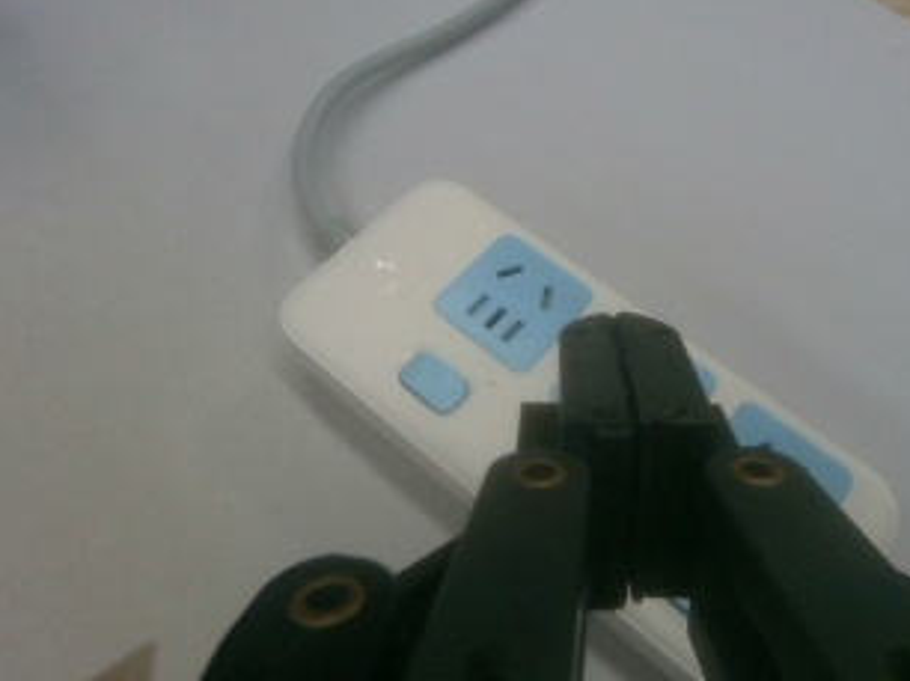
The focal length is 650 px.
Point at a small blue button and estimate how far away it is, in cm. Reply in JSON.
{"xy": [432, 382], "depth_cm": 17.2}
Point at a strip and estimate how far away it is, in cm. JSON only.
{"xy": [417, 316], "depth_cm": 18.1}
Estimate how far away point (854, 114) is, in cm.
27.5
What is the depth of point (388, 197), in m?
0.236
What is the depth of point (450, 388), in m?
0.171
